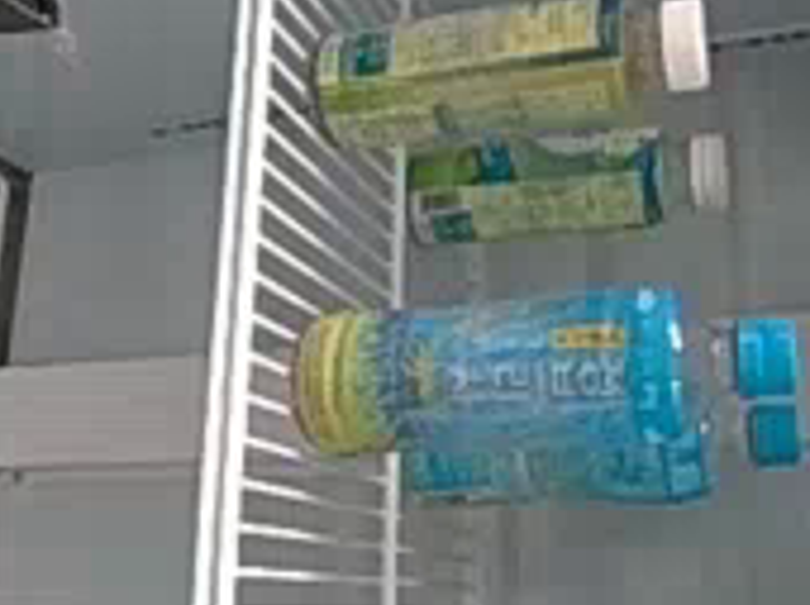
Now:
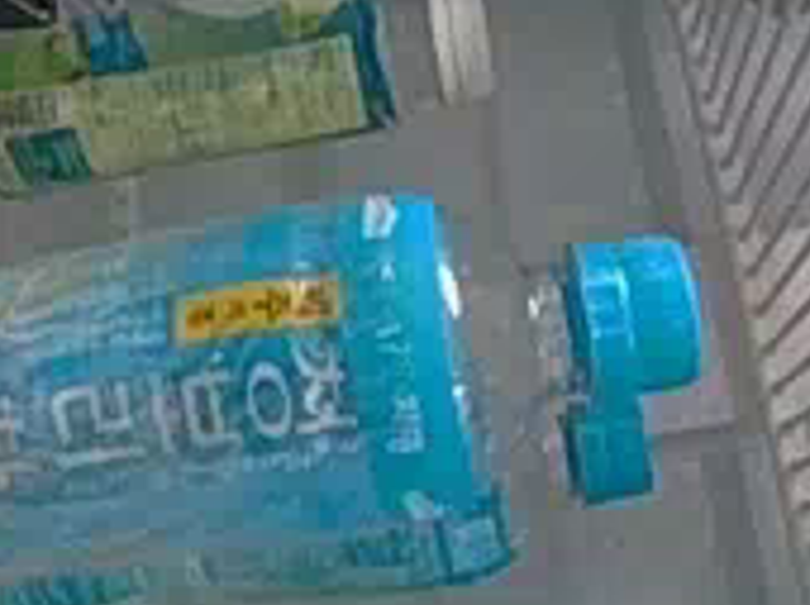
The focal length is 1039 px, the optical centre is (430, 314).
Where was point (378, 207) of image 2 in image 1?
[646, 295]
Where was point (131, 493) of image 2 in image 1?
[523, 414]
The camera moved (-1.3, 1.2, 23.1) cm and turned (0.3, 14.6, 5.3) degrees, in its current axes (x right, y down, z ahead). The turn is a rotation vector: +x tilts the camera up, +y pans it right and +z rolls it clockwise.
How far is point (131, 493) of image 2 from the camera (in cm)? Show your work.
Same point in image 1: (523, 414)
Lens distortion: small
Corrected for the turn = (523, 414) rotated by (-0.3, -14.6, -5.3) degrees = (266, 424)
Parallax in x = 266 - 131 = 135 px
Pixels from centre = 266 - 430 = -164 px
Depth = (focal length · move right - pixels from centre · move ahead) / parallax = (1039 · (-1.3) - (-164) · 23.1) / 135 = (-1350.7 - (-3788.4)) / 135 = 2437.7 / 135 = 18.1 cm
